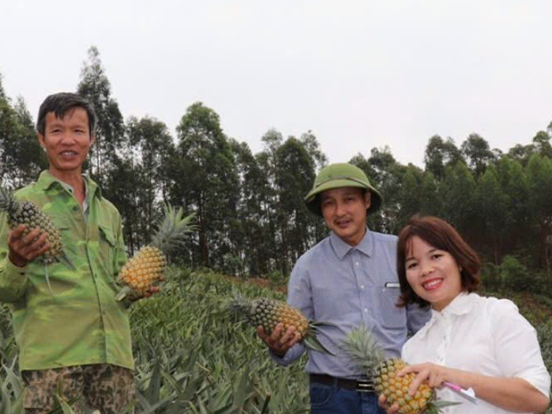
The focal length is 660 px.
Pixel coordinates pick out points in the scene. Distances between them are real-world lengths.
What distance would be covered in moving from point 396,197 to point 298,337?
1842 inches

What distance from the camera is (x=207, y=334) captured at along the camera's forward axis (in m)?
6.05

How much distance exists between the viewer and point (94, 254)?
2.34 meters

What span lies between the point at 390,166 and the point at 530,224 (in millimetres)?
14337

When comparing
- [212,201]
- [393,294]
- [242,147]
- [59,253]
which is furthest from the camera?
[242,147]

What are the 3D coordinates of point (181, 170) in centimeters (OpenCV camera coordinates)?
(-474, -181, 3263)

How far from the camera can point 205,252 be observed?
84.6 ft

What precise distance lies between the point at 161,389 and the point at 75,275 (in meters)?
1.19

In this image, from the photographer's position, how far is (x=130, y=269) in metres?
2.12

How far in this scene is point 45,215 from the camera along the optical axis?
2006mm

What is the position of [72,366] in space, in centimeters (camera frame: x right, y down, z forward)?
(-70, 55, 220)

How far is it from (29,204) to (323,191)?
112cm

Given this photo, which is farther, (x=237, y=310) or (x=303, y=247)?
(x=303, y=247)

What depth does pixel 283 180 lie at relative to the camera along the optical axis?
41218mm

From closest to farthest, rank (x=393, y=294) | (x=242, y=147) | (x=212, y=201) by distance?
(x=393, y=294) < (x=212, y=201) < (x=242, y=147)

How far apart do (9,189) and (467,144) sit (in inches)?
2519

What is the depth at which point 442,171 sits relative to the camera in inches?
2363

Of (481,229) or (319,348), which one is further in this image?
(481,229)

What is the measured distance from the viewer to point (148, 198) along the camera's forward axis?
35.5 m

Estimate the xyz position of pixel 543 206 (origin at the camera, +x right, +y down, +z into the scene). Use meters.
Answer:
(16.48, 0.00, 42.49)

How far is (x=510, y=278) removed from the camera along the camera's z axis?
37.2m

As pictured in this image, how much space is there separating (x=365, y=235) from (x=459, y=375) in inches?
43.2
